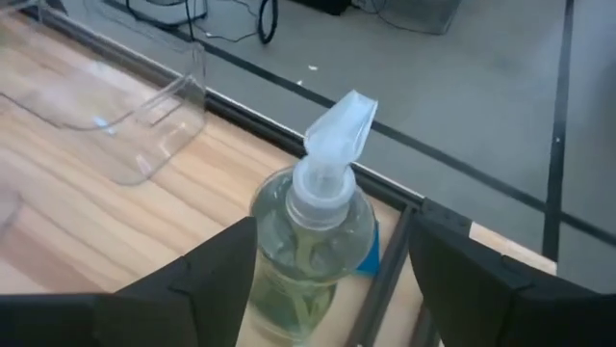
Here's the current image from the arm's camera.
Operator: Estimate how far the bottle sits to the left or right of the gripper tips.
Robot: 0.3 inches left or so.
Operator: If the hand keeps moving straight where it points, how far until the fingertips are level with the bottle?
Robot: Approx. 0.7 inches.
